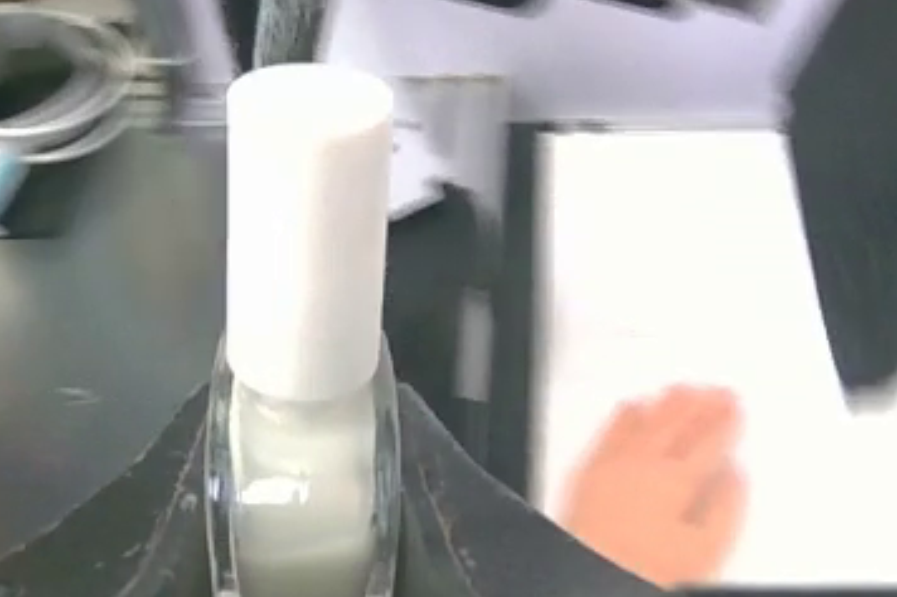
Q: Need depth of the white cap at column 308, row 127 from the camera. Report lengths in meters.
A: 0.089
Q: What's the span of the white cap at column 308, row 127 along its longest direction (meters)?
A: 0.034
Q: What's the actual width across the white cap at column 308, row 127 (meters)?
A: 0.015
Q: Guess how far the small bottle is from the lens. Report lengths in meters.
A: 0.102
